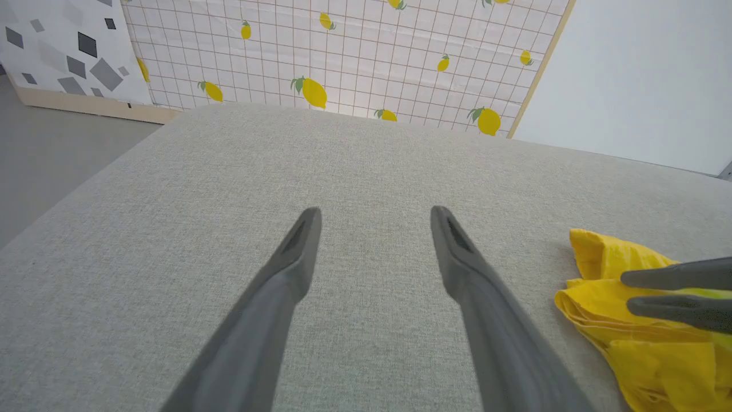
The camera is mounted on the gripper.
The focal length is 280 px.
Looking at the surface at x=252, y=62 and the surface at x=237, y=253, what sits nearer the lens is the surface at x=237, y=253.
Of the surface at x=412, y=344 and the surface at x=418, y=183, the one sitting further away is the surface at x=418, y=183.
Measured from the camera, the surface at x=91, y=187 sits behind the surface at x=342, y=321 by 3.0 inches.
